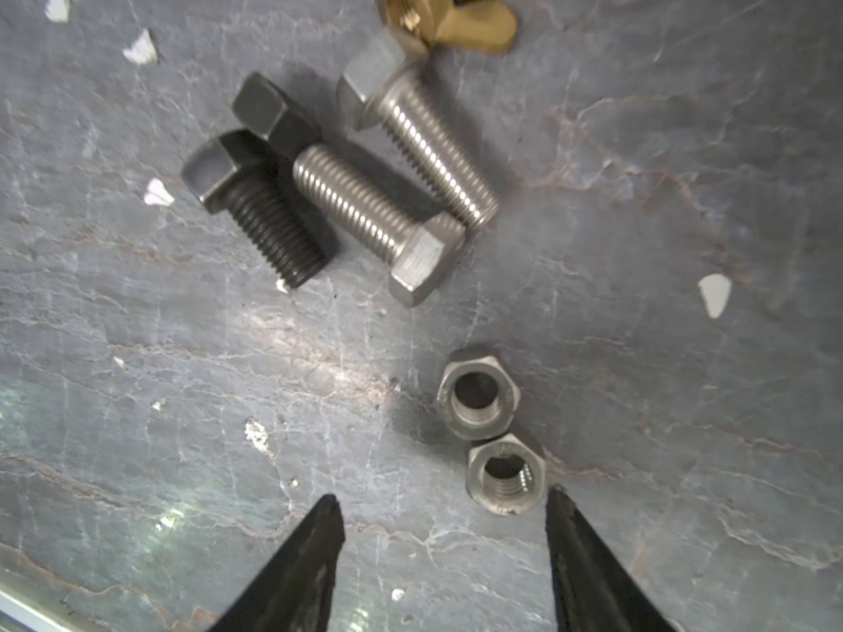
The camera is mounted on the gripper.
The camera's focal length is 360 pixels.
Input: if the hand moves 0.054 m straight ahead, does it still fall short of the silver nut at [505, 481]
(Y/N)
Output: N
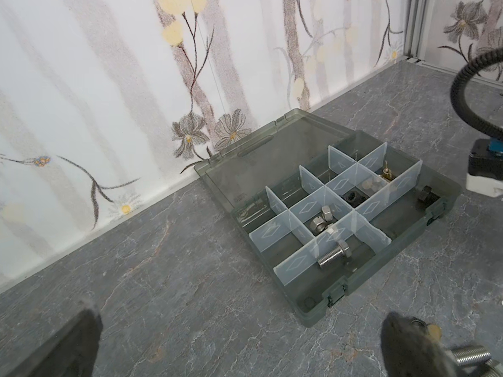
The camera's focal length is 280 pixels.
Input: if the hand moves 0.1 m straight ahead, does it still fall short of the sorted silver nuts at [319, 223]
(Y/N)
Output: Y
